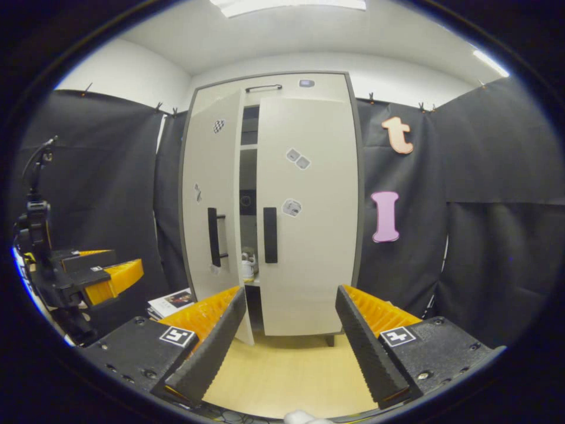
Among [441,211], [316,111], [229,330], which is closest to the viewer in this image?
[229,330]

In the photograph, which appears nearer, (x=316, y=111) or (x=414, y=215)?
(x=316, y=111)

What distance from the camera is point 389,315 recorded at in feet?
0.269

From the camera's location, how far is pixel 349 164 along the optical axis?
1.403 ft

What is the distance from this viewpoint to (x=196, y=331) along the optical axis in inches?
2.92

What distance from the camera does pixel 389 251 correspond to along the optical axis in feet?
3.100

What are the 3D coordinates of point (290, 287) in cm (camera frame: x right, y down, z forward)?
(2.0, 22.0, 44.6)

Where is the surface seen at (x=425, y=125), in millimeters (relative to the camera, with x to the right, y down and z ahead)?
(945, -663, 849)

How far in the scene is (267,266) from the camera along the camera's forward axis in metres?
0.439

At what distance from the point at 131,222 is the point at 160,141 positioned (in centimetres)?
62.3

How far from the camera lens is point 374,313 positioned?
0.296 feet

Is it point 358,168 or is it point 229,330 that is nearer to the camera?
point 229,330

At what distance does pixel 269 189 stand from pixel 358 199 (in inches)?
8.60

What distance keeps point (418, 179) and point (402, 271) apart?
64.3 cm

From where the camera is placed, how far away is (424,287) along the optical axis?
87.3 centimetres

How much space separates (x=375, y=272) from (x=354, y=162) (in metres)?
0.849

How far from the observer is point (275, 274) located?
44.1 centimetres
